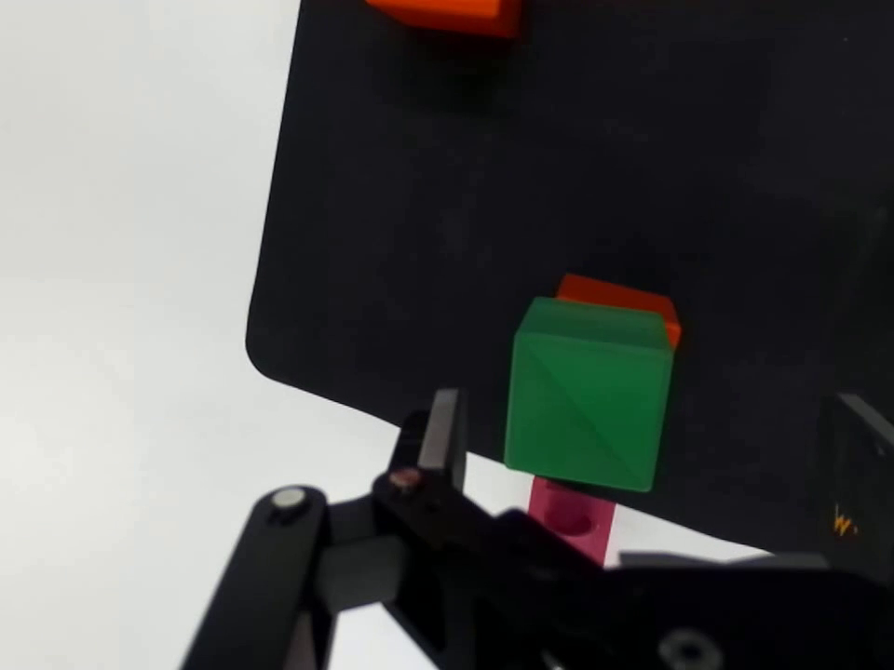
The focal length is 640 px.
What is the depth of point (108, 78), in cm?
30.5
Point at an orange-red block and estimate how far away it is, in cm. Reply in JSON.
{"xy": [593, 287], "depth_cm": 27.9}
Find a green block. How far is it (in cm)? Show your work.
Location: (589, 378)
Opposite edges: (510, 383), (665, 404)
Span in the image = √((665 − 510)² + (404 − 383)²) = 156 px
Real span ≈ 4.9 cm
Distance = focal length × real span ÷ span in the image = 640 × 4.9 ÷ 156 = 20.1 cm
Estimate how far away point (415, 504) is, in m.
0.11
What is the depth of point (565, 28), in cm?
26.7
